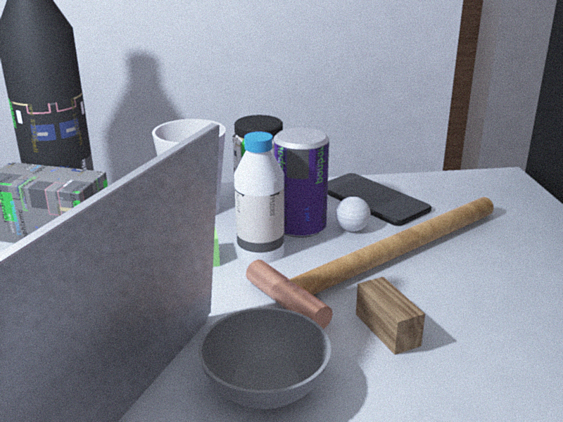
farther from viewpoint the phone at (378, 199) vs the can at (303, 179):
the phone
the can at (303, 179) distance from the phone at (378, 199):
0.16 metres
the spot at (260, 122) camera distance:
0.85 metres
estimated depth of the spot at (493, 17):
2.11 metres
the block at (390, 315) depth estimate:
0.58 metres
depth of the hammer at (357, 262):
0.69 metres
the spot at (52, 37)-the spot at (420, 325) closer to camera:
the spot at (420, 325)
